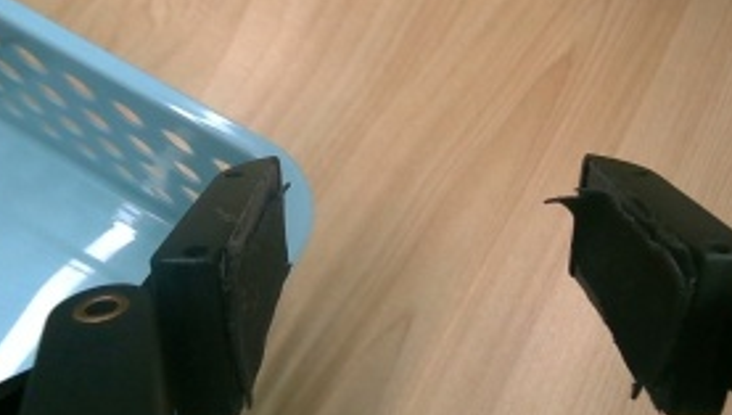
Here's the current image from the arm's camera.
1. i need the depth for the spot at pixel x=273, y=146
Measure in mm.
About 133 mm.
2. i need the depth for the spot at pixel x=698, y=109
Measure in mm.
About 255 mm.
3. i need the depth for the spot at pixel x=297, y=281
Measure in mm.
About 203 mm.
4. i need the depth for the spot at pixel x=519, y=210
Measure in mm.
About 224 mm.
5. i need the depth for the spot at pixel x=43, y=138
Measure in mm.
About 207 mm.
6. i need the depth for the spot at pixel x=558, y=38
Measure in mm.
About 261 mm.
